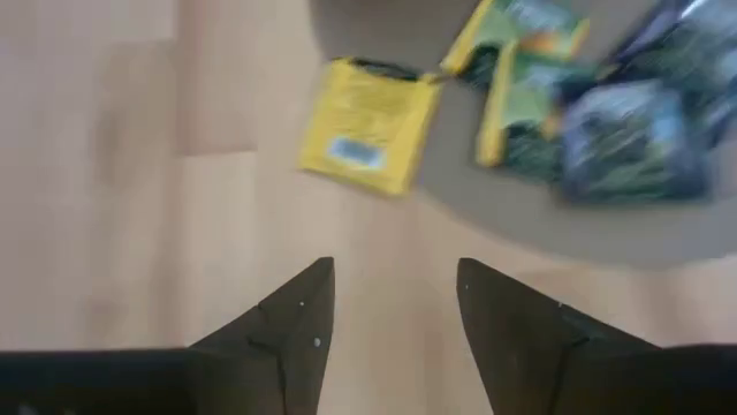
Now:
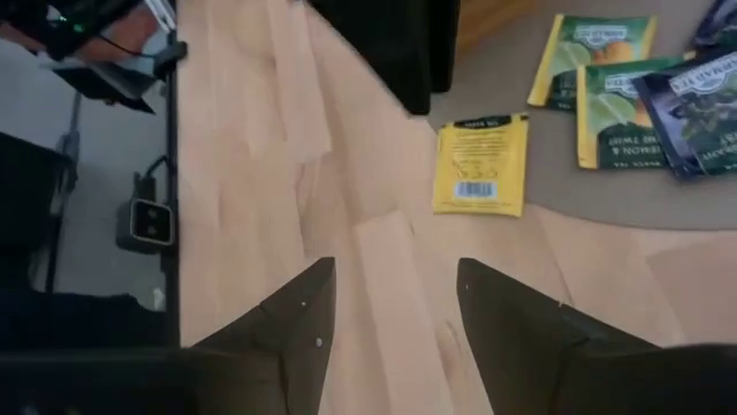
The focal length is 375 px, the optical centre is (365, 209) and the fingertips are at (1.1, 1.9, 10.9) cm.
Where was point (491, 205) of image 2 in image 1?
[370, 176]
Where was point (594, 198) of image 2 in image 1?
[480, 198]
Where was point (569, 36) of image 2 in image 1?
[504, 3]
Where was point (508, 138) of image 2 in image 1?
[409, 101]
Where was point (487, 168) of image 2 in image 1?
[377, 130]
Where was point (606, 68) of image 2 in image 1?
[531, 56]
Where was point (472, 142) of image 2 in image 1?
[367, 91]
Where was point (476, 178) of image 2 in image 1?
[360, 137]
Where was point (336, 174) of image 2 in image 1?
[173, 74]
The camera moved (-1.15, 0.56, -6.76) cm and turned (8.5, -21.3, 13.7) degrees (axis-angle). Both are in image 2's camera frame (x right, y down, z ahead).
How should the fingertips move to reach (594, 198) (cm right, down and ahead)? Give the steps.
Match in image 1: (480, 198)
Lens distortion: small
With the camera's turn undone = (480, 198) rotated by (-8.5, 21.3, -13.7) degrees = (660, 205)
Parallax in x = 660 - 594 = 66 px
Pixels from centre = 660 - 365 = 295 px
Depth = (focal length × move right - pixels from centre × move ahead) / parallax = (375 × (-1.15) - 295 × (-6.76)) / 66 = (-431.25 - (-1994.2)) / 66 = 1562.95 / 66 = 23.7 cm
Right of the camera ≈ 14.7 cm
Down from the camera ≈ -0.7 cm
From the fingertips = (right, down, depth) - fingertips = (14.7, -0.7, 23.7) - (1.1, 1.9, 10.9) = (13.6, -2.6, 12.8) cm
Is that point where the fingertips would close? no
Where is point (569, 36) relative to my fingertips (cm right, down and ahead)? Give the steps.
Match in image 1: (504, 3)
Lens distortion: small
With the camera's turn undone = (504, 3) rotated by (-8.5, 21.3, -13.7) degrees = (615, -10)
Parallax in x = 615 - 569 = 46 px
Pixels from centre = 615 - 365 = 250 px
Depth = (focal length × move right - pixels from centre × move ahead) / parallax = (375 × (-1.15) - 250 × (-6.76)) / 46 = (-431.25 - (-1690)) / 46 = 1258.75 / 46 = 27.4 cm
Right of the camera ≈ 15.1 cm
Down from the camera ≈ -12.8 cm
From the fingertips = (right, down, depth) - fingertips = (15.1, -12.8, 27.4) - (1.1, 1.9, 10.9) = (14.0, -14.7, 16.5) cm
Is that point where the fingertips would close? no
